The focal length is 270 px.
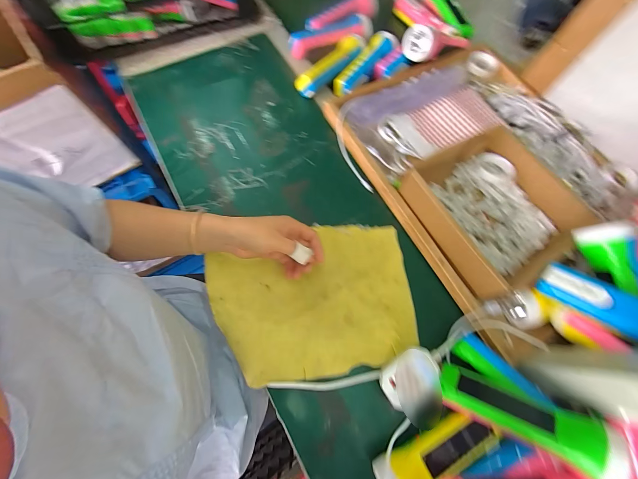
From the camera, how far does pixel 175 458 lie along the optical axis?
22.6cm

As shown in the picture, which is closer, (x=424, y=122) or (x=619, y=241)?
(x=619, y=241)

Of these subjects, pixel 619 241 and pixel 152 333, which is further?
pixel 619 241

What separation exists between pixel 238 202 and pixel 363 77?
1.105 feet

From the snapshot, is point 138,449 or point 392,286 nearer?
point 138,449

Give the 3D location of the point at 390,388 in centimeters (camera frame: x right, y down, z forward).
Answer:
(8.9, 18.5, 33.6)

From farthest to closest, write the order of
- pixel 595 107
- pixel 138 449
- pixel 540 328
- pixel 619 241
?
1. pixel 595 107
2. pixel 540 328
3. pixel 619 241
4. pixel 138 449

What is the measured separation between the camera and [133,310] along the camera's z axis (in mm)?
257

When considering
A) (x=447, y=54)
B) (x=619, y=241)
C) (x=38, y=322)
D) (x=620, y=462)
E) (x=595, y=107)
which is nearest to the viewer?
(x=38, y=322)

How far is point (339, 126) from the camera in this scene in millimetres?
480

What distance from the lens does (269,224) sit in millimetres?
343

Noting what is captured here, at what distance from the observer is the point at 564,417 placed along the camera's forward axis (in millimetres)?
282

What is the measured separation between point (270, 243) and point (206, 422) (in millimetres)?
221

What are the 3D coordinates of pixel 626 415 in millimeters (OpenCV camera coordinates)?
(299, 171, 264)

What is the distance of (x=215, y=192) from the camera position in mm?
442

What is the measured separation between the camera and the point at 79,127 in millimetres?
502

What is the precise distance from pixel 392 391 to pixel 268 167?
37.9 centimetres

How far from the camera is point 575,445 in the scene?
26.7 cm

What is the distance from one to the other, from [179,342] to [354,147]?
15.29 inches

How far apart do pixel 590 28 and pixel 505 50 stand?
22.6 centimetres

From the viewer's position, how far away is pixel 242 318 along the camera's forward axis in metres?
0.378

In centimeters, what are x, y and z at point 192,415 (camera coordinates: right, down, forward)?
(-12.8, 17.8, 27.5)

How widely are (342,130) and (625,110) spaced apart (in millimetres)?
456
